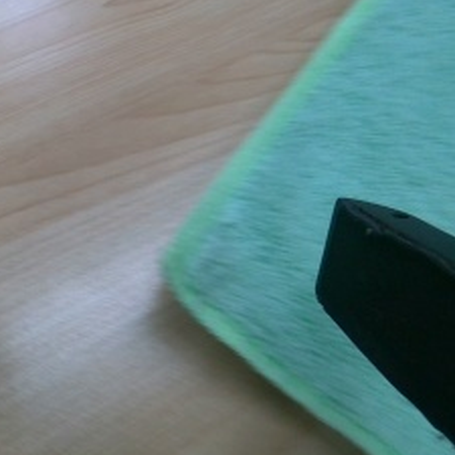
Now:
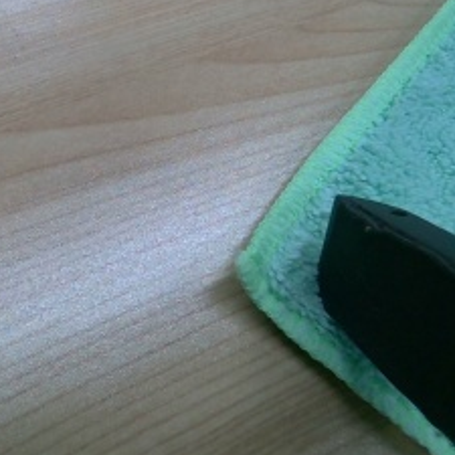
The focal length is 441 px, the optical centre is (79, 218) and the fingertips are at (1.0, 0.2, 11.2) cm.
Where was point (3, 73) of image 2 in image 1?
out of view
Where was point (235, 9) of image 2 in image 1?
[148, 71]
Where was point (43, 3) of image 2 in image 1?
out of view
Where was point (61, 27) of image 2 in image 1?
[10, 102]
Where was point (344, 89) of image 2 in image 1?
[238, 129]
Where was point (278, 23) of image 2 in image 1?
[183, 79]
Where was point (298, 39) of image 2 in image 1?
[199, 91]
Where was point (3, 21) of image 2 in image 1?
out of view
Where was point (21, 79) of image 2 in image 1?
out of view
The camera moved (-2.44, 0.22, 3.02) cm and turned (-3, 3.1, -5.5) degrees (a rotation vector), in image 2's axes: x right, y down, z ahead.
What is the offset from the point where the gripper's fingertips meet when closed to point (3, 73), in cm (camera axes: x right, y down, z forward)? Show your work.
In image 1: out of view, so can't triangulate
Estimated depth ≈ 12.1 cm
Right of the camera = (x − centre x) × depth ÷ focal length = (3 − 79) × 12.1 ÷ 441 = -2.1 cm
Down from the camera = (y − centre y) × depth ÷ focal length = (73 − 218) × 12.1 ÷ 441 = -4.0 cm
From the fingertips = (right, down, depth) − fingertips = (-2.1, -4.0, 12.1) − (1.0, 0.2, 11.2) = (-3.1, -4.2, 0.9) cm
Between the fingers? no
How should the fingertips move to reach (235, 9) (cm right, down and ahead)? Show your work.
In image 1: (148, 71)
Lens distortion: small
With the camera's turn undone = (148, 71) rotated by (3, -3.1, 5.5) degrees = (140, 52)
Disparity in x = 140 − 235 = -95 px
Pixels from centre = 140 − 79 = 61 px
Depth = (focal length × move right − pixels from centre × move ahead) ÷ disparity = (441 × (-2.44) − 61 × 3.02) ÷ (-95) = (-1076.04 − 184.22) ÷ (-95) = -1260.26 ÷ (-95) = 13.3 cm
Right of the camera = (x − centre x) × depth ÷ focal length = (235 − 79) × 13.3 ÷ 441 = 4.7 cm
Down from the camera = (y − centre y) × depth ÷ focal length = (9 − 218) × 13.3 ÷ 441 = -6.3 cm
From the fingertips = (right, down, depth) − fingertips = (4.7, -6.3, 13.3) − (1.0, 0.2, 11.2) = (3.7, -6.5, 2.1) cm
Between the fingers? no
